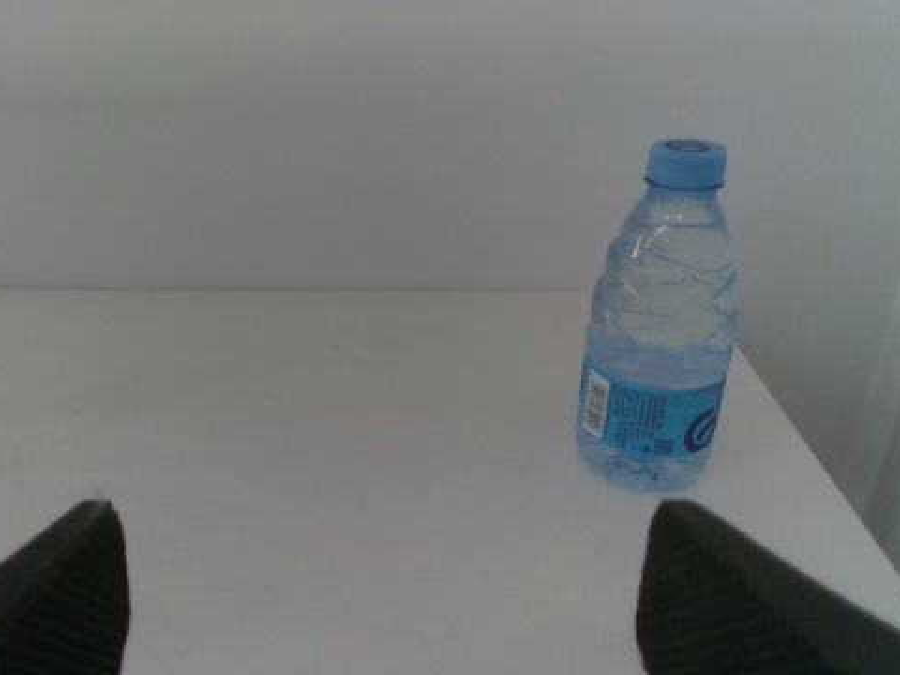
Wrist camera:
Along the gripper's pointing direction, would the blue cap lie beyond a 47 centimetres advance? Reply YES or NO.
Answer: NO
Lateral shift needed to align the end effector with the blue cap? Answer in centimetres. Roughly is fine. Count right as positive.
Answer: 14
From what the wrist cam shows, up or down to be dead-on the blue cap?
Answer: up
